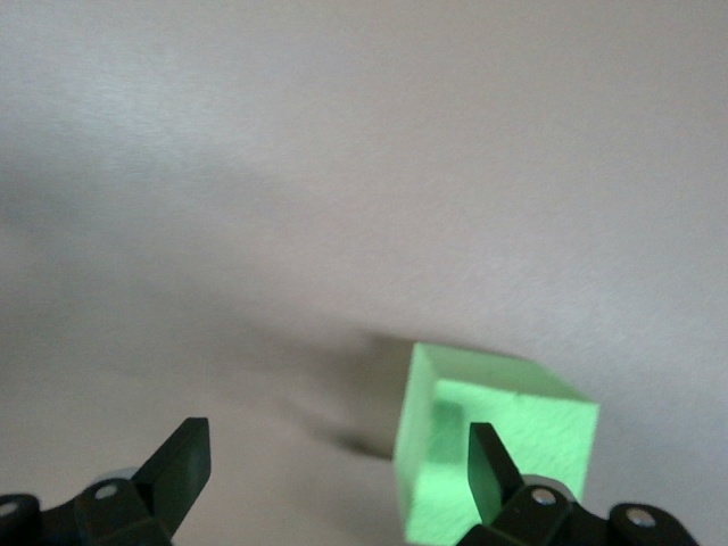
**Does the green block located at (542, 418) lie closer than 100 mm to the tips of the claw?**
yep

